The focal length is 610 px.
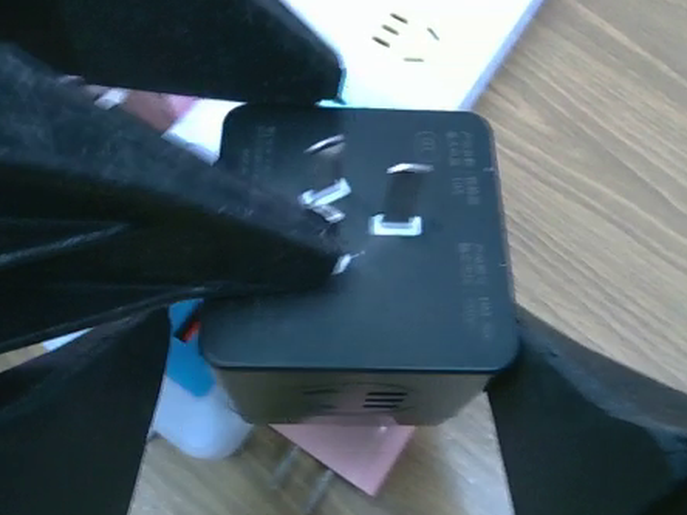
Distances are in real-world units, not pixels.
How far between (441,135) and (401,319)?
44mm

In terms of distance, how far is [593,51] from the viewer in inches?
9.92

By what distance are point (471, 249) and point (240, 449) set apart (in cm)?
11.9

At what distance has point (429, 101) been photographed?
0.695ft

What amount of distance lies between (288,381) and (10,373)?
4.8 cm

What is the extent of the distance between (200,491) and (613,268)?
16.2 centimetres

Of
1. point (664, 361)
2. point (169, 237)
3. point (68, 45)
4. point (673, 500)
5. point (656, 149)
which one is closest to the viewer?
point (673, 500)

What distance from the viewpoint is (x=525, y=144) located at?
0.781ft

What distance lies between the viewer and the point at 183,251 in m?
0.096

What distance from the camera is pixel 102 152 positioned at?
7.5 cm

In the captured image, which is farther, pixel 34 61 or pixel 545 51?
pixel 545 51

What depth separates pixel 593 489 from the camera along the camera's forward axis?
84 mm

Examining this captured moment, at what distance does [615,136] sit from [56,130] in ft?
0.727

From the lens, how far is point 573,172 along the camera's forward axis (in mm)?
234

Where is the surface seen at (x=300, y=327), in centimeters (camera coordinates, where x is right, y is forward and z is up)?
(-0.8, 11.5, -1.3)

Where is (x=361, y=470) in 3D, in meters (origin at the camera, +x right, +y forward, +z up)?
(0.005, 0.178, -0.061)

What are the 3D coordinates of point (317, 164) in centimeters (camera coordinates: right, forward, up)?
(-0.5, 13.1, 2.0)

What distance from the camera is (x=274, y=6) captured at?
11.5cm

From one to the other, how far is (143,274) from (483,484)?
143 mm

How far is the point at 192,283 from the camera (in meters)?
0.108

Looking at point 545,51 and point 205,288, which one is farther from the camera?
point 545,51

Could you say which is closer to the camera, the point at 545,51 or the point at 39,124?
the point at 39,124

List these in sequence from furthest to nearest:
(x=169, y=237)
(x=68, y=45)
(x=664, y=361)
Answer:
(x=664, y=361), (x=68, y=45), (x=169, y=237)
